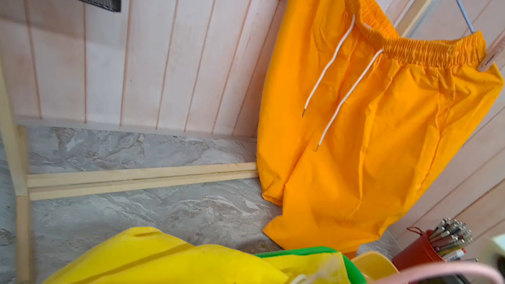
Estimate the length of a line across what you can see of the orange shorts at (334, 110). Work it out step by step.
Real size ≈ 38.4 cm
Edges: (268, 70), (439, 174)
Size in the image = √((439 − 268)² + (174 − 70)²) = 200 px
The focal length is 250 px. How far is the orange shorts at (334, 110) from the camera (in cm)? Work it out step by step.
Distance = focal length × real size ÷ size in the image = 250 × 38.4 ÷ 200 = 48.0 cm
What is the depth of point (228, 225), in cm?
48.5
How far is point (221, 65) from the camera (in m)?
0.57
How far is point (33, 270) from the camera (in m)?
0.31
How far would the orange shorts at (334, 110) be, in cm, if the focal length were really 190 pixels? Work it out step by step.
Distance = focal length × real size ÷ size in the image = 190 × 38.4 ÷ 200 = 36.5 cm
